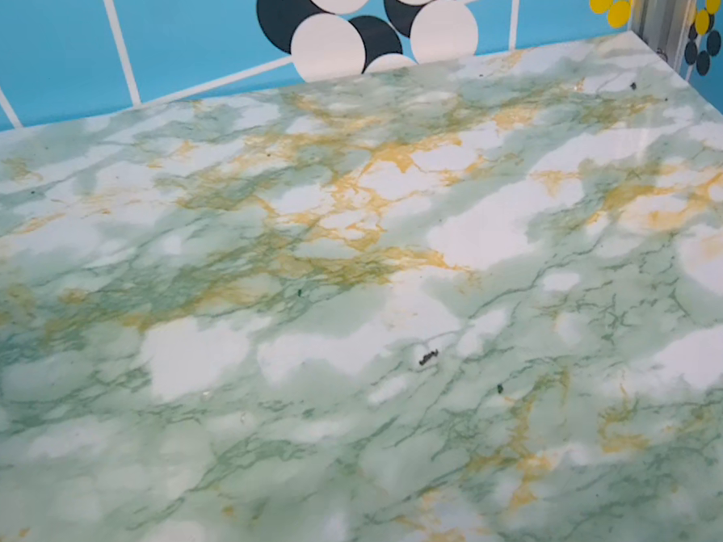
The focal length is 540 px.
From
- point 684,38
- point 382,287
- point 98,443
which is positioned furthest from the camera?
point 684,38

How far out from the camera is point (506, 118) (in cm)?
33.6

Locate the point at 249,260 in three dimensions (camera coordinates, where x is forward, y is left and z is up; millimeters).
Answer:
(282, 51, 4)

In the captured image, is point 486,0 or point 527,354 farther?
point 486,0

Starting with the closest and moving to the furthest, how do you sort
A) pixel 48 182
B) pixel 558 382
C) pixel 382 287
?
1. pixel 558 382
2. pixel 382 287
3. pixel 48 182

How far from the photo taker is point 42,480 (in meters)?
0.219

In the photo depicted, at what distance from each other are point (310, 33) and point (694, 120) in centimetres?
28.1

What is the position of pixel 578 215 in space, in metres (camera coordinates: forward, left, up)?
(0.263, -0.113, 0.027)

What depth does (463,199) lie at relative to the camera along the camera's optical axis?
0.288m

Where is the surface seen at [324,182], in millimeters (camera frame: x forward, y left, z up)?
(319, 17, 46)

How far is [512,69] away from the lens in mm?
379

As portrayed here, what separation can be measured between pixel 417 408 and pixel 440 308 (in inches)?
1.93

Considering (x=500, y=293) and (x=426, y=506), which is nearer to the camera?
(x=426, y=506)

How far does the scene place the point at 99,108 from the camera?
0.456 metres

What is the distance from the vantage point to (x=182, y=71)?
44.3 cm

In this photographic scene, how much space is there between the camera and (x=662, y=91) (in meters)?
0.330

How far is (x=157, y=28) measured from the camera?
0.424 meters

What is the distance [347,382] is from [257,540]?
6.2cm

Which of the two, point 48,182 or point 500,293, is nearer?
point 500,293

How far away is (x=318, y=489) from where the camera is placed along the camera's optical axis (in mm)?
192

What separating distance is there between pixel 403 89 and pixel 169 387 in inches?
9.54

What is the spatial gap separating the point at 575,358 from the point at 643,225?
87mm

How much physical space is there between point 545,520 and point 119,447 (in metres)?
0.158
